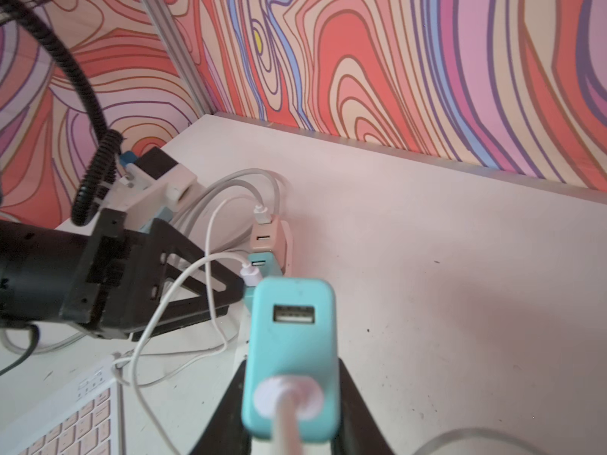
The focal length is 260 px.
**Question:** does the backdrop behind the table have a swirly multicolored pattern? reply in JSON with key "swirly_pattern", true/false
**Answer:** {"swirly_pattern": true}

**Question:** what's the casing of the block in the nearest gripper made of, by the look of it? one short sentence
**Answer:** It looks like plastic.

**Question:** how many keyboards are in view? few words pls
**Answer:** Just one

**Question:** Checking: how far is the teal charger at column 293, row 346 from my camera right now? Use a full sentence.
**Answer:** The camera's distance to the teal charger at column 293, row 346 comes out to 74 millimeters.

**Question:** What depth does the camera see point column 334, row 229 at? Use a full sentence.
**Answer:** The distance between the lens and point column 334, row 229 is 311 millimeters.

